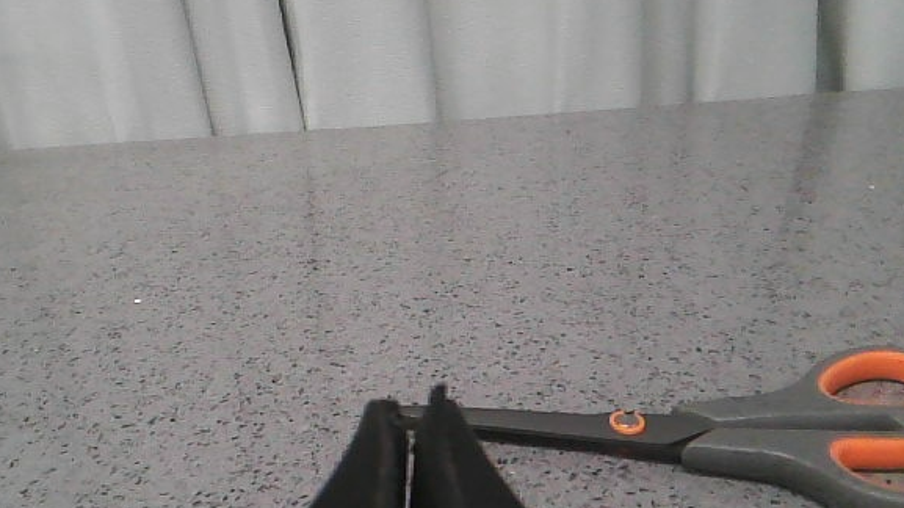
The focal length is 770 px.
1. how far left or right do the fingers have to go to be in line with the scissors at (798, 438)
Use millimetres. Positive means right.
+113
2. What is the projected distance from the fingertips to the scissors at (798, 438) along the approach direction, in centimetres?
9.2
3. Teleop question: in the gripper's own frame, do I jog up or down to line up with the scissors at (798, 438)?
down
